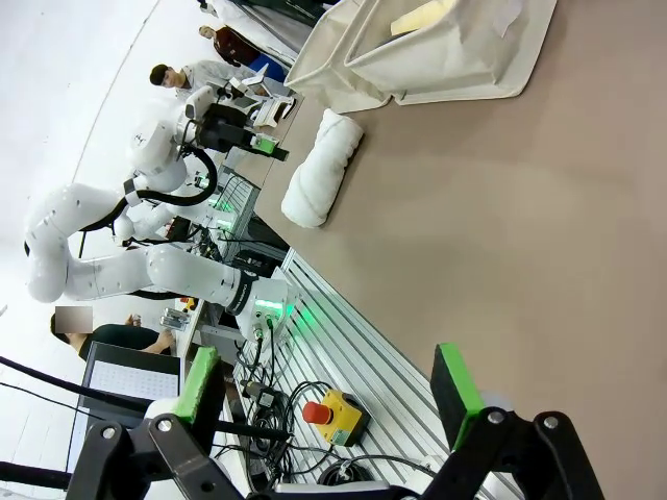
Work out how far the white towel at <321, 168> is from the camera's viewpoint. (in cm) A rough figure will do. About 64cm
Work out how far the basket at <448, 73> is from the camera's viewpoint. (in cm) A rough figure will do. About 40cm
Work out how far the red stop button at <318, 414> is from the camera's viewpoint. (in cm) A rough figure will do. About 60cm
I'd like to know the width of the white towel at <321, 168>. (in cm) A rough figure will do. About 7cm
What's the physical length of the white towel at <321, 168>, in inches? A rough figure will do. About 8in
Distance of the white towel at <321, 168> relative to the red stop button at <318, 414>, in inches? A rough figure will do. About 17in
